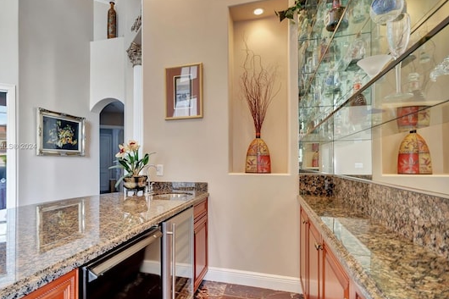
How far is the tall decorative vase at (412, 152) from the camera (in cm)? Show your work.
Edge pixels: (414, 129), (414, 174)
True span: about 21.3 cm
Span in the image = 174 - 129 = 45 px
Focal length: about 250 px
Distance from the camera = focal length * true span / span in the image = 250 * 21.3 / 45 = 118.3 cm
